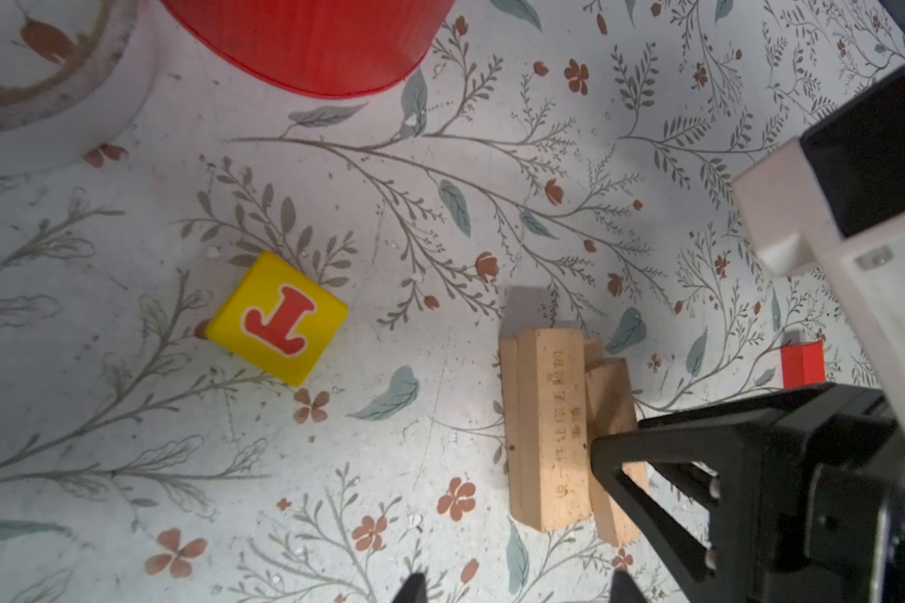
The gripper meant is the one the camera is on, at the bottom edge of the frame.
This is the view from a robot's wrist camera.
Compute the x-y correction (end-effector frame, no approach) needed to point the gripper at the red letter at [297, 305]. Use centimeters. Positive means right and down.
-6.7, -3.7

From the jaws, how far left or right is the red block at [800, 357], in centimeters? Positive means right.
+20.5

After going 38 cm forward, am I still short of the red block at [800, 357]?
no

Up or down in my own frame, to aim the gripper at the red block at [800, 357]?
down

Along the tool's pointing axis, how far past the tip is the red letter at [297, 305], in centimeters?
6.7

